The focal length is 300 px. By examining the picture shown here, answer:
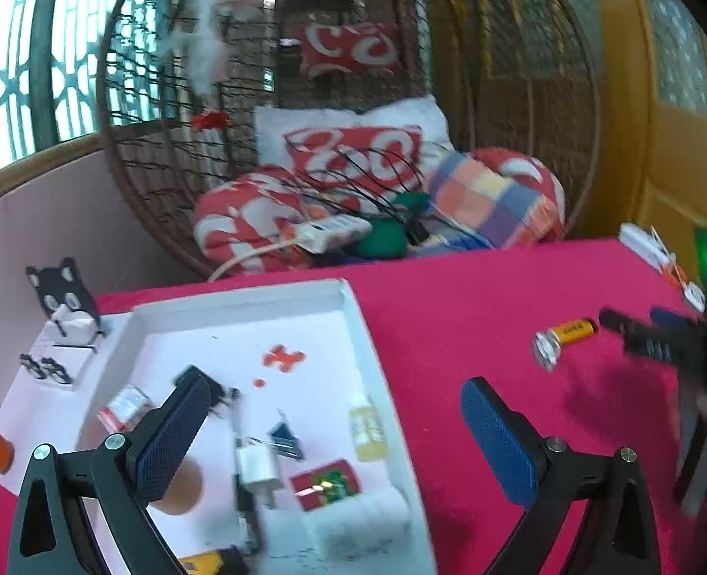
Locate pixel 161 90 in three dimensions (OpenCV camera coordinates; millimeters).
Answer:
(-384, -411, 427)

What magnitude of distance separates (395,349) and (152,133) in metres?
0.567

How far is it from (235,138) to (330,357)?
26.57 inches

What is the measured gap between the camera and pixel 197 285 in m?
0.378

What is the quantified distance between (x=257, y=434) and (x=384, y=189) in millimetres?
660

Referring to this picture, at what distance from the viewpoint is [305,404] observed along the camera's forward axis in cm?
23.5

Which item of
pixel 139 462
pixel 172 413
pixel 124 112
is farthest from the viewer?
pixel 124 112

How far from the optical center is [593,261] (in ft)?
1.344

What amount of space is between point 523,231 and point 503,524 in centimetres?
44.2

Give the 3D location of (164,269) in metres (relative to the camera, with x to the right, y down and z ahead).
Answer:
(-0.527, -0.054, 0.728)

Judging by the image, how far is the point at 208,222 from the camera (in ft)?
1.339

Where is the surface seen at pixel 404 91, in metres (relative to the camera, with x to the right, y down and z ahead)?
(0.173, -0.629, 0.817)

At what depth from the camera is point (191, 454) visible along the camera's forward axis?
0.186 meters

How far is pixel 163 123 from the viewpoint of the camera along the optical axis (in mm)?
456

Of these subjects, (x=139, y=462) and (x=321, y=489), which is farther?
(x=321, y=489)

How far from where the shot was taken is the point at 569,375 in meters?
0.240

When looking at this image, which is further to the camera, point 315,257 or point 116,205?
point 116,205

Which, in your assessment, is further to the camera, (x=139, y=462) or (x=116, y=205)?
(x=116, y=205)

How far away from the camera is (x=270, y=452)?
17.4cm

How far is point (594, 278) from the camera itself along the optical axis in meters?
0.370

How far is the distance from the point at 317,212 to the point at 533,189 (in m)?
0.421

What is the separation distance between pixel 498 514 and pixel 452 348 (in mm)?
167

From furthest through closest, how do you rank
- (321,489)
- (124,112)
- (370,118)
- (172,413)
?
(370,118), (124,112), (321,489), (172,413)
